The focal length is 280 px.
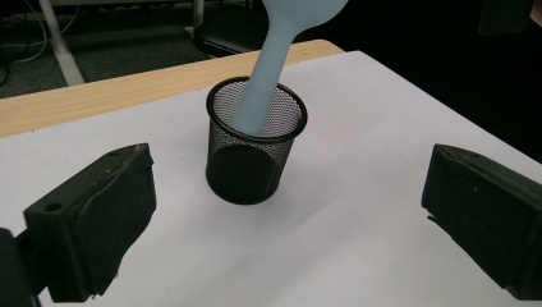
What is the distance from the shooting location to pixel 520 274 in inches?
2.43

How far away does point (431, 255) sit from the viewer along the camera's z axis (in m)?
0.294

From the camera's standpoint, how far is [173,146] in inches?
12.77

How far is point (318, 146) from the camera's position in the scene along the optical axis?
1.226ft

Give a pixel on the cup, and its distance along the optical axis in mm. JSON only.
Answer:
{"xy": [256, 145], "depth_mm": 226}

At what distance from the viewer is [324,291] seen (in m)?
0.247

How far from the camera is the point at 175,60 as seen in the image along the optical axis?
1.596 metres

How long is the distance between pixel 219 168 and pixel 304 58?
39.7 centimetres

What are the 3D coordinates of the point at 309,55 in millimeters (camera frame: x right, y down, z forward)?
(83, -209, 590)

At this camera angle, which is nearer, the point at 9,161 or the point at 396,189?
the point at 9,161

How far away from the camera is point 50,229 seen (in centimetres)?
5.4

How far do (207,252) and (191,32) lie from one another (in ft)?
5.962

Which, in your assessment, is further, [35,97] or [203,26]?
[203,26]

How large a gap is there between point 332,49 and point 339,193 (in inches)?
16.52

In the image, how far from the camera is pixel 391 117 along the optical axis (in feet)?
1.499

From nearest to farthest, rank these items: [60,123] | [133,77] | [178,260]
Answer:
[178,260], [60,123], [133,77]

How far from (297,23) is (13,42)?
1865 mm

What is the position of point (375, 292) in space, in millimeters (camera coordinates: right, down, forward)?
(96, 128, 255)
